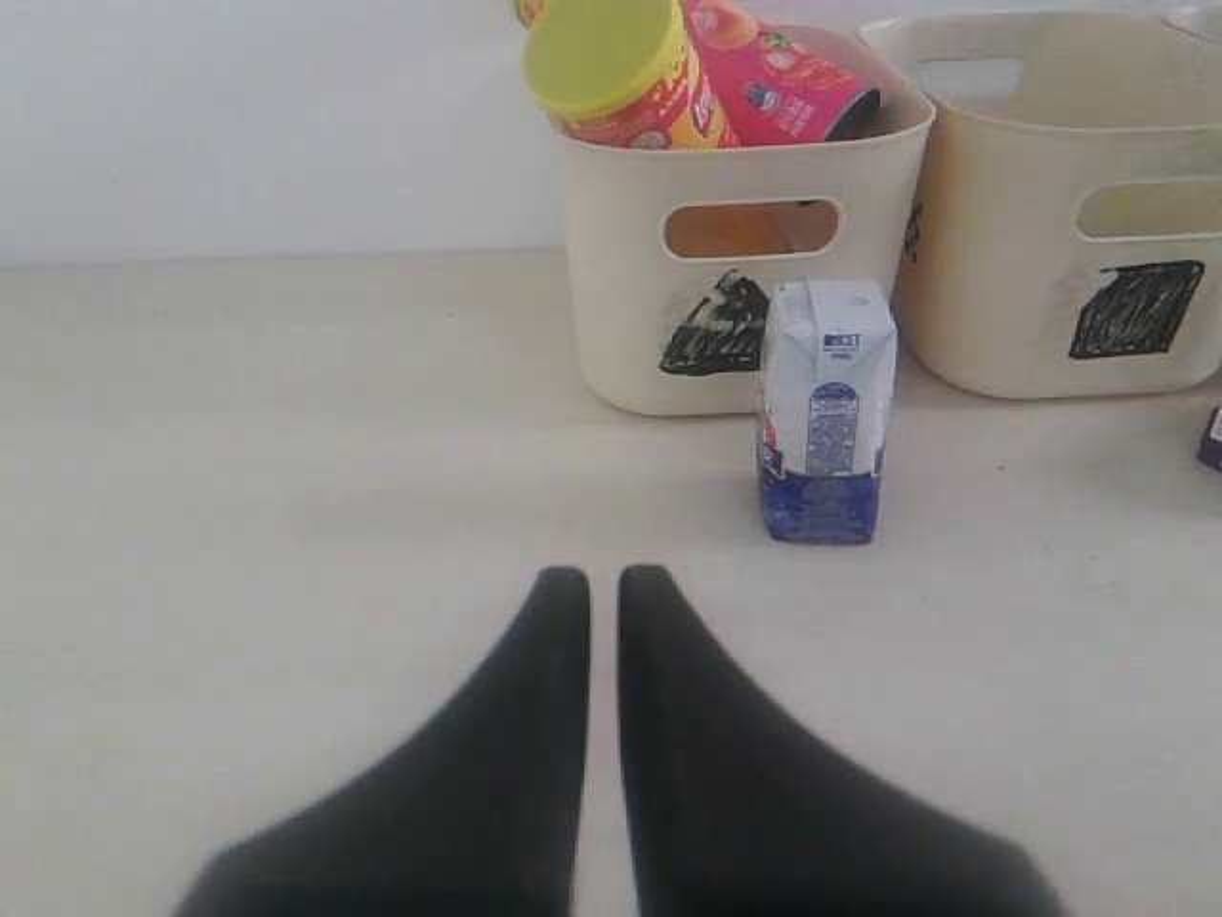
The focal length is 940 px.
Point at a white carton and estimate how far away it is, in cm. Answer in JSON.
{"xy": [829, 339], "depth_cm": 34.6}
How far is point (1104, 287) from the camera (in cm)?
43.7
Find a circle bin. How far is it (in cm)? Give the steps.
Location: (669, 319)
Endpoints: (575, 314), (925, 140)
Span in pixels = sqrt((925 - 575)^2 + (314 - 140)^2) = 391 px
Actual span: about 18.1 cm
Depth = focal length * actual span / span in pixels = 940 * 18.1 / 391 = 43.5 cm
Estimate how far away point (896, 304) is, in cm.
53.5
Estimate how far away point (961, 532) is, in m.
0.41
